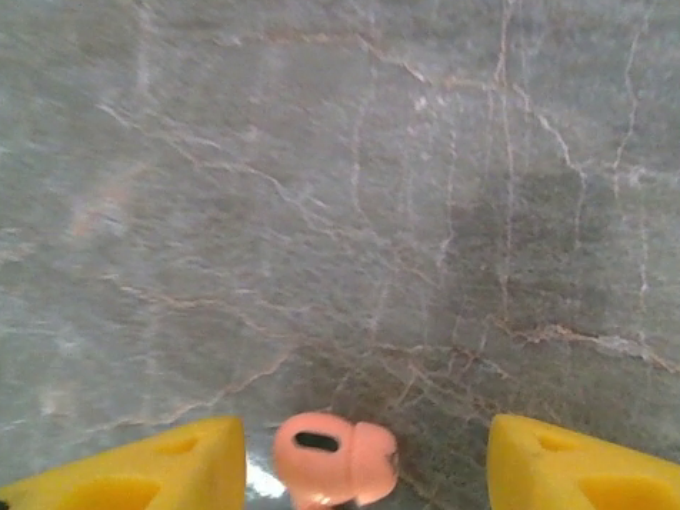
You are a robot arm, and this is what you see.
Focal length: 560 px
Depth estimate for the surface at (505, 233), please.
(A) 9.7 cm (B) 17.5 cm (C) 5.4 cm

(A)

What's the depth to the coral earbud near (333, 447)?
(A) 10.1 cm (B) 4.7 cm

(A)

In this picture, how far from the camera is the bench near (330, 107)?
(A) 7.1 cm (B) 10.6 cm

(B)

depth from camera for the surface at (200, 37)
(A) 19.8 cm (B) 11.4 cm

(B)

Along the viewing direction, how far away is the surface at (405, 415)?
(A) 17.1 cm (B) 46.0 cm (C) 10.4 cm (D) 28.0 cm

(C)

